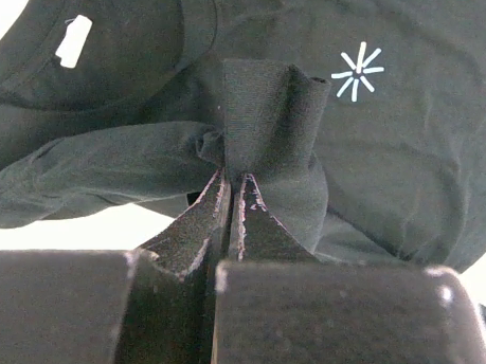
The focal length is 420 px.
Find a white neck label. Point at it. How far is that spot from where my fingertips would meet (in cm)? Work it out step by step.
Where the fingertips would meet: at (237, 182), depth: about 14.9 cm
White neck label: at (74, 42), depth: about 26.1 cm
Ahead = object depth - fingertip depth = 26.1 - 14.9 = 11.2 cm
Right of the fingertips: about -10.8 cm
Down from the fingertips: about -7.5 cm
Total distance = sqrt(ahead^2 + right^2 + down^2) = sqrt(11.2^2 + (-10.8)^2 + (-7.5)^2) = 17.3 cm
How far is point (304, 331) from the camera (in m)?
0.03
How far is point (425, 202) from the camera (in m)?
0.50
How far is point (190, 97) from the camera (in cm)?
30.7
